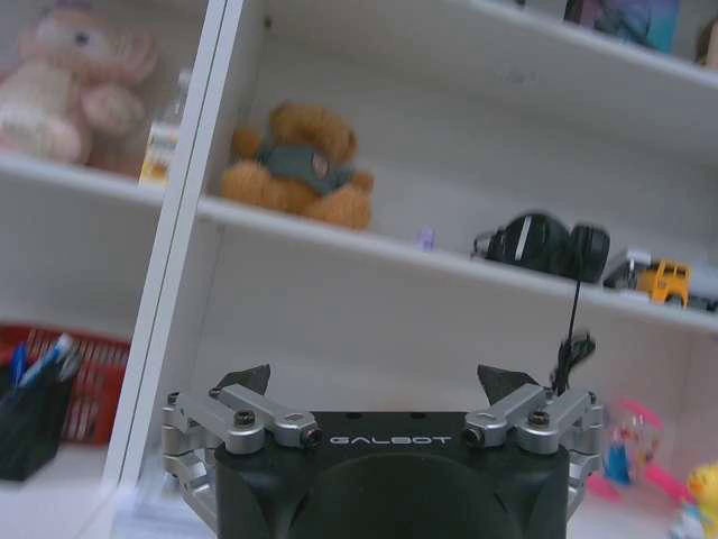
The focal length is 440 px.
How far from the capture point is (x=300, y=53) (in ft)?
2.458

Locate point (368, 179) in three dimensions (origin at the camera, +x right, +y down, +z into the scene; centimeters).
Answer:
(2.3, -14.8, 70.1)

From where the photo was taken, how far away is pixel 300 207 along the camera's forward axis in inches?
24.91

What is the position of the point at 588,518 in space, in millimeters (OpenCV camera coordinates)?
(381, 400, 706)

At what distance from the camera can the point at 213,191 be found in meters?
0.586

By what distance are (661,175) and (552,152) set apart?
0.245 meters

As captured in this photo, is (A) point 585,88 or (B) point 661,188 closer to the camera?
(A) point 585,88

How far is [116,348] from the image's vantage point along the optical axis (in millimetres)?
621

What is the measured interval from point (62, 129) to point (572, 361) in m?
0.732

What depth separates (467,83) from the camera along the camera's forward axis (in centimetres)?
73.2

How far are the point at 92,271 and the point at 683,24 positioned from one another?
117.5 centimetres

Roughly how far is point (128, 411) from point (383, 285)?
1.465 feet

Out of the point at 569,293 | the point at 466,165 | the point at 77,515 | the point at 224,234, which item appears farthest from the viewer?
the point at 466,165

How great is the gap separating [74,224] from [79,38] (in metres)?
0.275

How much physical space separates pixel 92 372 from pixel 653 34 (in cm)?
96.5

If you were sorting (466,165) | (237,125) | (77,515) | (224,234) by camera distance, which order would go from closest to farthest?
(77,515), (237,125), (224,234), (466,165)

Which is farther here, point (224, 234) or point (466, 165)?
point (466, 165)

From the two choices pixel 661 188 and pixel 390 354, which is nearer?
pixel 390 354

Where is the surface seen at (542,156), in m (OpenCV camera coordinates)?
(0.362, -0.222, 0.841)

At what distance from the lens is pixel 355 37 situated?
2.187ft

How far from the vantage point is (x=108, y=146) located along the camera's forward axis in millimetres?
640

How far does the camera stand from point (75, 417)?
1.802ft

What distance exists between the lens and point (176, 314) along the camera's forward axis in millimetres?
528
